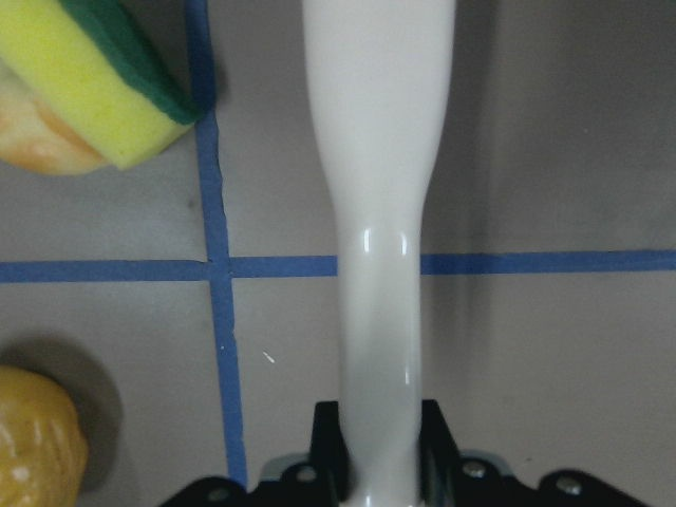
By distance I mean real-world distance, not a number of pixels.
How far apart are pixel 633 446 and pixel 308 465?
0.217m

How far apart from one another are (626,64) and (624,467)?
0.664 ft

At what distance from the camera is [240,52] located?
0.192 m

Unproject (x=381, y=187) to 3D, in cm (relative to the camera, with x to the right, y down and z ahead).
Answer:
(1.1, -1.7, 12.3)

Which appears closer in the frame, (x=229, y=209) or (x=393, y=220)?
(x=393, y=220)

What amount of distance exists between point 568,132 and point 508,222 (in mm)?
44

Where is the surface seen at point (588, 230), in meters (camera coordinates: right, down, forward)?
(0.111, -0.011, 0.217)

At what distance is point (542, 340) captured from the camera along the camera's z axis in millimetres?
234

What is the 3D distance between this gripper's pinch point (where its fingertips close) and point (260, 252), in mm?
95

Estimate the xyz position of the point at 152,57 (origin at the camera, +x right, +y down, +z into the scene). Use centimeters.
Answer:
(-6.8, -7.2, 17.8)

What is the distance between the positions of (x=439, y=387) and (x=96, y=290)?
167 mm

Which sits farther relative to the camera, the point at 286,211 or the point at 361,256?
the point at 286,211

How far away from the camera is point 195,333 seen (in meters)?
0.229

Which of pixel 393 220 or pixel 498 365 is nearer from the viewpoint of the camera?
pixel 393 220

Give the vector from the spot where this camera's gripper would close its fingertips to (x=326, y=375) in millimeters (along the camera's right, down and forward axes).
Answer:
(-18, 0, 77)

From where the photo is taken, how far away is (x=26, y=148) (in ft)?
0.574

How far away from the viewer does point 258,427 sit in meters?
0.246

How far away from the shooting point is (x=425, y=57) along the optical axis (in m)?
0.119

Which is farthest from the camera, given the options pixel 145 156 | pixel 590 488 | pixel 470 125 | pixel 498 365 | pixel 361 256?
pixel 498 365

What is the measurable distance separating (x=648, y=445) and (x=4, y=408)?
305mm

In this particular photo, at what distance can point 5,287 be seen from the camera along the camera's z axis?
22.0 centimetres

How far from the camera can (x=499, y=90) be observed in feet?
0.650

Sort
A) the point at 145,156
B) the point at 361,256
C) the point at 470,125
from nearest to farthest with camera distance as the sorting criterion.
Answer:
the point at 361,256 → the point at 145,156 → the point at 470,125

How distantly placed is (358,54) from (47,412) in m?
0.195

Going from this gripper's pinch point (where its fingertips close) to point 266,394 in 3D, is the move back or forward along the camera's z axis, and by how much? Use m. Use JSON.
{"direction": "forward", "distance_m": 0.079}

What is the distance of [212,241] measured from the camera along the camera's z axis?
0.215m

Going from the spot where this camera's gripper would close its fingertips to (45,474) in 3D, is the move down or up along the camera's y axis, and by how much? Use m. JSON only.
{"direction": "down", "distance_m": 0.034}
